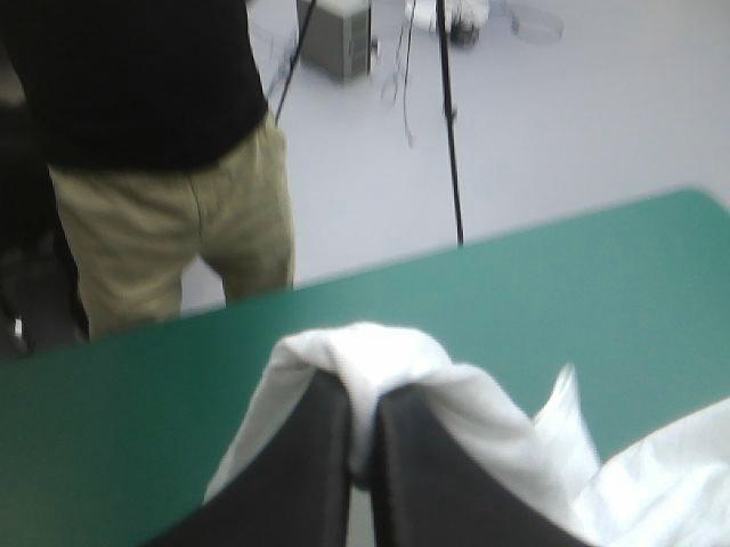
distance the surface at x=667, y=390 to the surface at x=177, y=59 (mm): 614
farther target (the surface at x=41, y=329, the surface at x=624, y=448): surface at x=41, y=329
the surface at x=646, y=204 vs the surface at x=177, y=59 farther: surface at x=646, y=204
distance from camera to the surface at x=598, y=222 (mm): 786
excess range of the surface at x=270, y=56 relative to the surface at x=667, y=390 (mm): 1736
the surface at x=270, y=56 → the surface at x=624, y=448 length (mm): 2129
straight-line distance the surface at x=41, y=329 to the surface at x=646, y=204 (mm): 1364
